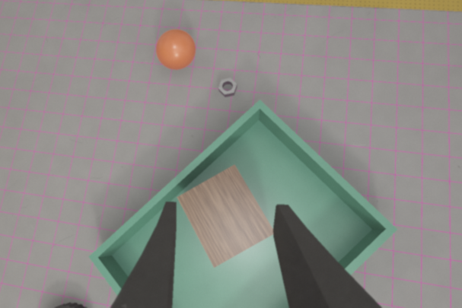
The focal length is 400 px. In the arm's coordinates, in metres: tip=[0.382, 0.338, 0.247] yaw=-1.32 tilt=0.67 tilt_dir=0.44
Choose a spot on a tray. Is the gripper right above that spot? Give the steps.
Tray: pixel (272, 183)
Going straight down, the gripper lands at: (240, 229)
Error right in the image ≈ 0.027 m
Error up in the image ≈ 0.042 m
Image right, in the arm's axes = (cos(yaw), sin(yaw)) = (cos(-1.32), sin(-1.32)) = (0.248, -0.969)
Image up, in the arm's axes = (-sin(yaw), cos(yaw)) = (0.969, 0.248)
Move = error right × image right + error up × image up = 0.027 × (0.248, -0.969) + 0.042 × (0.969, 0.248) = (0.047, -0.016) m
Target = tip + move = (0.382, 0.338) + (0.047, -0.016) = (0.429, 0.322) m
Distance to move = √(0.047² + (-0.016)²) = 0.050 m
Lined up (within 0.02 m)? 0.050 ≥ 0.02, so no
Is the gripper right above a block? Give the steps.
Block: pixel (225, 216)
Going straight down, the gripper lands at: (240, 229)
Error right in the image ≈ -0.012 m
Error up in the image ≈ 0.009 m
Image right, in the arm's axes = (cos(yaw), sin(yaw)) = (cos(-1.32), sin(-1.32)) = (0.248, -0.969)
Image up, in the arm's axes = (-sin(yaw), cos(yaw)) = (0.969, 0.248)
Move = error right × image right + error up × image up = -0.012 × (0.248, -0.969) + 0.009 × (0.969, 0.248) = (0.006, 0.014) m
Target = tip + move = (0.382, 0.338) + (0.006, 0.014) = (0.388, 0.352) m
Distance to move = √(0.006² + 0.014²) = 0.015 m
Lined up (within 0.02 m)? 0.015 < 0.02, so yes
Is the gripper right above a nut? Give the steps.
Nut: pixel (228, 82)
Going straight down, the gripper lands at: (240, 229)
Error right in the image ≈ -0.012 m
Error up in the image ≈ 0.141 m
Image right, in the arm's axes = (cos(yaw), sin(yaw)) = (cos(-1.32), sin(-1.32)) = (0.248, -0.969)
Image up, in the arm's axes = (-sin(yaw), cos(yaw)) = (0.969, 0.248)
Move = error right × image right + error up × image up = -0.012 × (0.248, -0.969) + 0.141 × (0.969, 0.248) = (0.134, 0.047) m
Target = tip + move = (0.382, 0.338) + (0.134, 0.047) = (0.516, 0.385) m
Distance to move = √(0.134² + 0.047²) = 0.142 m
Lined up (within 0.02 m)? 0.142 ≥ 0.02, so no
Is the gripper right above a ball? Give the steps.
Ball: pixel (176, 49)
Going straight down, the gripper lands at: (240, 229)
Error right in the image ≈ -0.059 m
Error up in the image ≈ 0.164 m
Image right, in the arm's axes = (cos(yaw), sin(yaw)) = (cos(-1.32), sin(-1.32)) = (0.248, -0.969)
Image up, in the arm's axes = (-sin(yaw), cos(yaw)) = (0.969, 0.248)
Move = error right × image right + error up × image up = -0.059 × (0.248, -0.969) + 0.164 × (0.969, 0.248) = (0.144, 0.098) m
Target = tip + move = (0.382, 0.338) + (0.144, 0.098) = (0.526, 0.436) m
Distance to move = √(0.144² + 0.098²) = 0.174 m
Lined up (within 0.02 m)? 0.174 ≥ 0.02, so no
